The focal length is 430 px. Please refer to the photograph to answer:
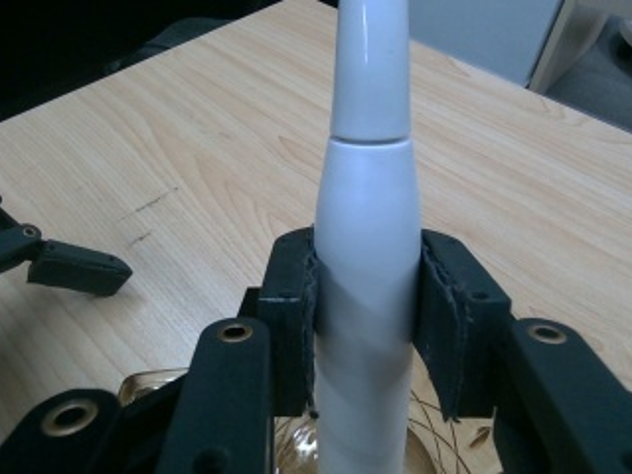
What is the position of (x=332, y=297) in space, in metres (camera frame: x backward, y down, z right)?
(-0.091, 0.013, 0.004)

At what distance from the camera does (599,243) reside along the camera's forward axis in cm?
24.3

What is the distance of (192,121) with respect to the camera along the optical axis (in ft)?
1.02

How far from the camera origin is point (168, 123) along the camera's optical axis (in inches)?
12.24

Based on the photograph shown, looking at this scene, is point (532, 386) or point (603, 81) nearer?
point (532, 386)

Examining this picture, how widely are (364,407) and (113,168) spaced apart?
9.77 inches

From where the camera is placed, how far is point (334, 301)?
0.09 metres

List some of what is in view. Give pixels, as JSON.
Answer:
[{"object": "amber cut-glass cup", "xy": [145, 384]}]

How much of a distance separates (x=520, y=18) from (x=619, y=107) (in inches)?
17.66

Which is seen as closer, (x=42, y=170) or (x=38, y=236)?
(x=38, y=236)

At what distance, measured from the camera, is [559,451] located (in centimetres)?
5.1

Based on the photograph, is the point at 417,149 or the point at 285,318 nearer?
the point at 285,318

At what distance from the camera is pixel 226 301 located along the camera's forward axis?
0.22 meters

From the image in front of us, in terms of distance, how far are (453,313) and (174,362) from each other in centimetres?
16.1

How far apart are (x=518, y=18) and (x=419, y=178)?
1.14 metres

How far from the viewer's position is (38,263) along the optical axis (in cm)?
18.9

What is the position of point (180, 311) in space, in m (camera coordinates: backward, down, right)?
(-0.216, 0.037, -0.068)

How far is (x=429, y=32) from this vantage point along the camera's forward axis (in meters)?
1.35
